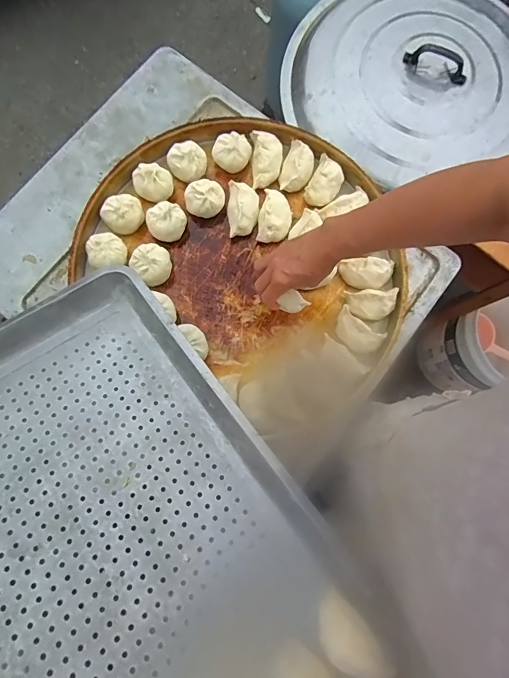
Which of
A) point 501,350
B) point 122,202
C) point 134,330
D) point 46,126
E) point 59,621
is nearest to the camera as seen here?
point 59,621

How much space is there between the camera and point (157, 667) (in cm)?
38.8

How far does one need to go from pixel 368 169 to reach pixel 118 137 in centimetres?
48.8

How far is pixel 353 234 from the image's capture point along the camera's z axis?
1.500 feet

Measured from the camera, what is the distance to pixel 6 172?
4.687ft

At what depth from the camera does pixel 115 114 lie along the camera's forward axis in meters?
0.755

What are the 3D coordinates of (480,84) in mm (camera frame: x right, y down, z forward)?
(434, -489, 738)

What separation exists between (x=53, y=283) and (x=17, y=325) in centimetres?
22.2

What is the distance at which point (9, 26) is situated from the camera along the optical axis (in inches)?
60.63

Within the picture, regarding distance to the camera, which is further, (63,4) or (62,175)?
(63,4)

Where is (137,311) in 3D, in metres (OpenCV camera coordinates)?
(-0.169, -0.039, 0.553)

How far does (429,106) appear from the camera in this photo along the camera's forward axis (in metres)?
0.725

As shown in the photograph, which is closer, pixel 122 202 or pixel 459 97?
pixel 122 202

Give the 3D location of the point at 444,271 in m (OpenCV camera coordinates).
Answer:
(0.356, -0.128, 0.723)

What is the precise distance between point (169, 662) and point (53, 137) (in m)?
1.664

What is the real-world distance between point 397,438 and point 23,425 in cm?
46.5

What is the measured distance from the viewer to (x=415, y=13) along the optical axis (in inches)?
29.74

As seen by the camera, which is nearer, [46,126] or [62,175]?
[62,175]

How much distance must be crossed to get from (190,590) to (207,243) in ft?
1.710

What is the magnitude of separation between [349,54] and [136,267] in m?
0.584

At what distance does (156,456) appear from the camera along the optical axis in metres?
0.478

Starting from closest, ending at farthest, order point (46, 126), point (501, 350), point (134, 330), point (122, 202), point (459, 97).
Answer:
point (134, 330) → point (122, 202) → point (459, 97) → point (501, 350) → point (46, 126)

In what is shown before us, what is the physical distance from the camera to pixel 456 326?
107.2cm
